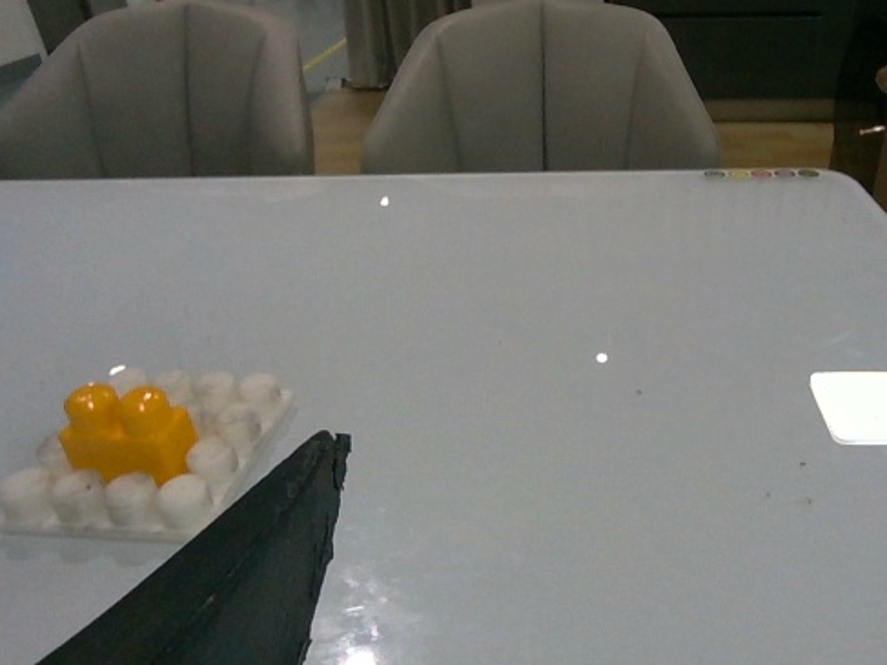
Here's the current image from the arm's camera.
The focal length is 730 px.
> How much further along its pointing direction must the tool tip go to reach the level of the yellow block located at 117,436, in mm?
234
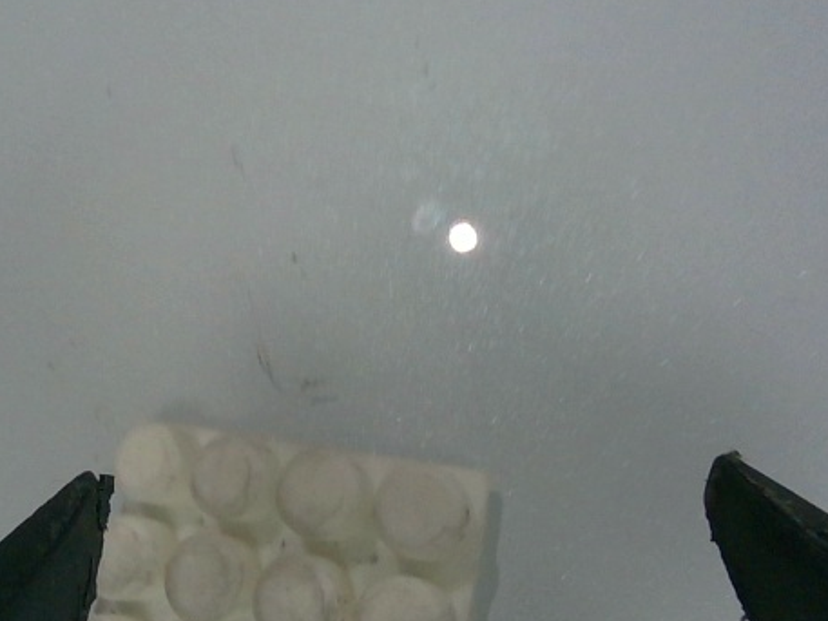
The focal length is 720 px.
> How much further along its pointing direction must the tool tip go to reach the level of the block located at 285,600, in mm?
59
